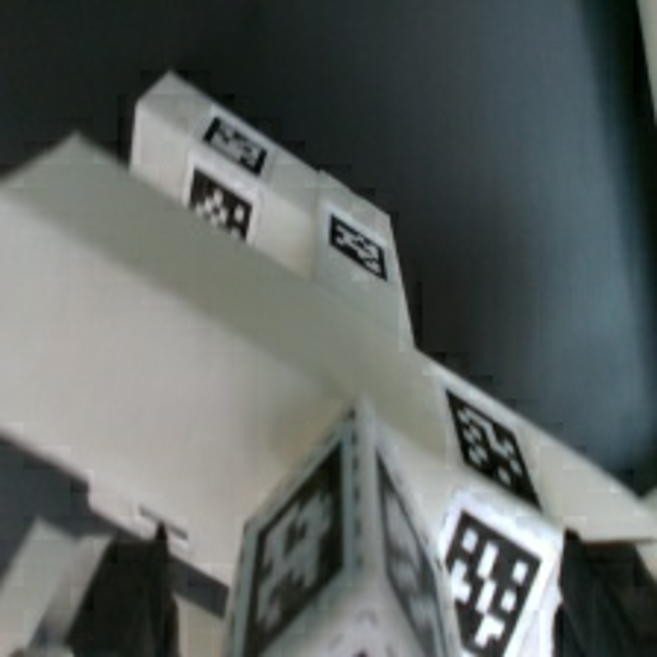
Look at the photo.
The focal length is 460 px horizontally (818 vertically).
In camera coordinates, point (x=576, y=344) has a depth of 20 cm.
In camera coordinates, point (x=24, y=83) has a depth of 18 cm.
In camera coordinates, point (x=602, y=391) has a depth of 20 cm.
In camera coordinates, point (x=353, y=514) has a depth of 7 cm.
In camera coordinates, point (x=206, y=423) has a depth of 9 cm.
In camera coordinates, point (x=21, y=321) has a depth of 9 cm.
